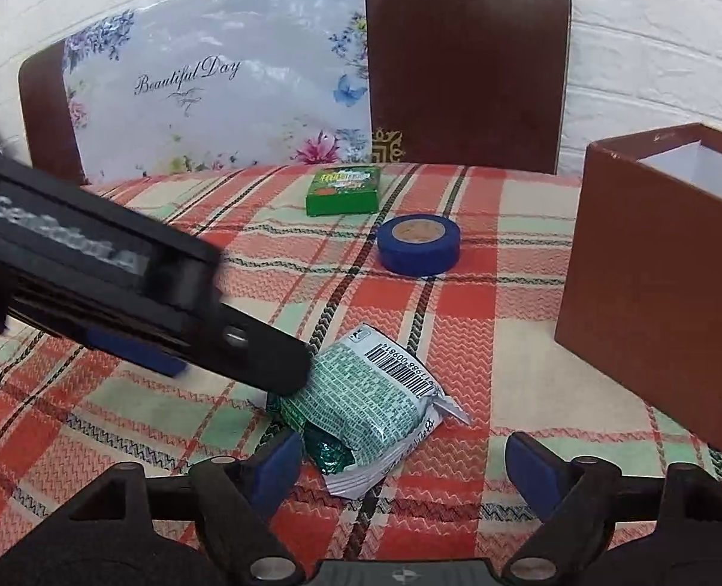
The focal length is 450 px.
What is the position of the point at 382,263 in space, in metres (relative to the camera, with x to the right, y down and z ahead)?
(0.013, -0.018, 0.281)

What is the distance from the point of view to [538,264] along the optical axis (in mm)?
264

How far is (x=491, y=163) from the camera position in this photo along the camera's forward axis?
43.3 cm

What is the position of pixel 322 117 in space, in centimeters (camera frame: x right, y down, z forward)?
(-4.5, -19.0, 45.5)

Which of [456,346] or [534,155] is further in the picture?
[534,155]

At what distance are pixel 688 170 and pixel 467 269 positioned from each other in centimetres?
16.8

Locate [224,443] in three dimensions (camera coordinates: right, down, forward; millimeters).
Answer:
(-57, 60, 170)

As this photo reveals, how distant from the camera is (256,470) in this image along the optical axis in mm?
97

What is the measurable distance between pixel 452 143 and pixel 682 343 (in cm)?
34.3

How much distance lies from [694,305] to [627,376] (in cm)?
5.3

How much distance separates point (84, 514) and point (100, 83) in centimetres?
61.8

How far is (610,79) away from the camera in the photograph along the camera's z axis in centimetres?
36.9

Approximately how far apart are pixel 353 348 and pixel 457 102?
0.334 m

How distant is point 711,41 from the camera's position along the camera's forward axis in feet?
0.993

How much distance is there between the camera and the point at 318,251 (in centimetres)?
30.1

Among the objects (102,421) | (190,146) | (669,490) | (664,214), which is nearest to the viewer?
(669,490)

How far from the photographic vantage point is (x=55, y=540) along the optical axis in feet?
0.172

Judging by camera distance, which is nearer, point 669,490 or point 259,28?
point 669,490

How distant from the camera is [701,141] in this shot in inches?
8.76

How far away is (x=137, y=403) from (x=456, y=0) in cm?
42.2

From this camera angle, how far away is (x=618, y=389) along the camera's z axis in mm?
174

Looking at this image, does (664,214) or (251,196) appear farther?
(251,196)

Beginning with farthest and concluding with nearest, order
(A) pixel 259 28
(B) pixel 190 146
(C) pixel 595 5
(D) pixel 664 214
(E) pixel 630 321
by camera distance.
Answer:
(B) pixel 190 146 → (A) pixel 259 28 → (C) pixel 595 5 → (E) pixel 630 321 → (D) pixel 664 214
